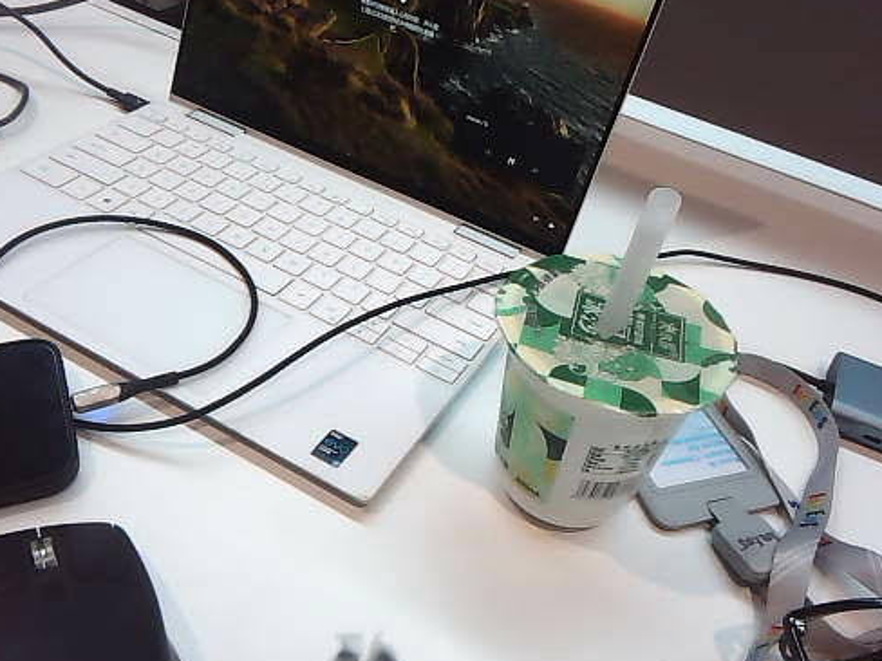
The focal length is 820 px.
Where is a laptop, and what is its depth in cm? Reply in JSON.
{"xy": [385, 116], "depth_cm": 50.9}
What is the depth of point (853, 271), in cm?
53.6
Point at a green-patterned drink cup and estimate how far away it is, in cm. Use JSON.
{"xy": [595, 405], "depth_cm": 27.9}
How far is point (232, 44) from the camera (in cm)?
54.1
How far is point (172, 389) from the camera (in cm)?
37.3
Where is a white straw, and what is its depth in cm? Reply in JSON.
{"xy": [664, 201], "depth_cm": 26.1}
